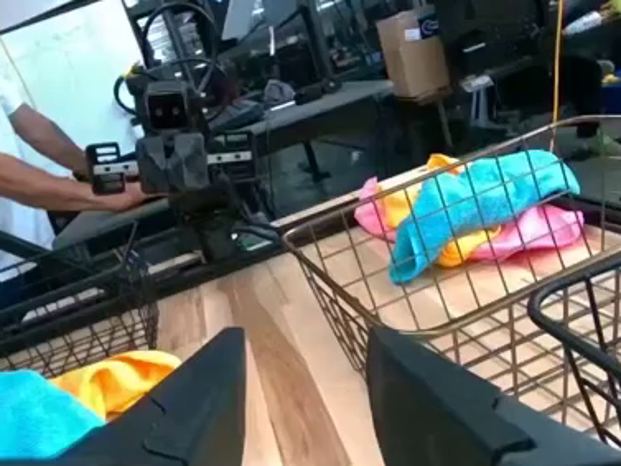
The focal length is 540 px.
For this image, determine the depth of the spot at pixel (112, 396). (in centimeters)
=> In this image, the depth of the spot at pixel (112, 396) is roughly 47.2 cm.
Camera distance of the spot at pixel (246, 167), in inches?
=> The range from the camera to the spot at pixel (246, 167) is 23.6 in.
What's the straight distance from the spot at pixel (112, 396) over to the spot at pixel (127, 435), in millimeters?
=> Measured point to point, the spot at pixel (112, 396) and the spot at pixel (127, 435) are 459 mm apart.
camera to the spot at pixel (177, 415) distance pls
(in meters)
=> From where the picture was taken, the spot at pixel (177, 415) is about 0.066 m away.
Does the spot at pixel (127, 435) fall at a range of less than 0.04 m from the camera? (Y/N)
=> N.
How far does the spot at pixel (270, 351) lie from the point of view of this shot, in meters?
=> The spot at pixel (270, 351) appears at a camera distance of 0.512 m.
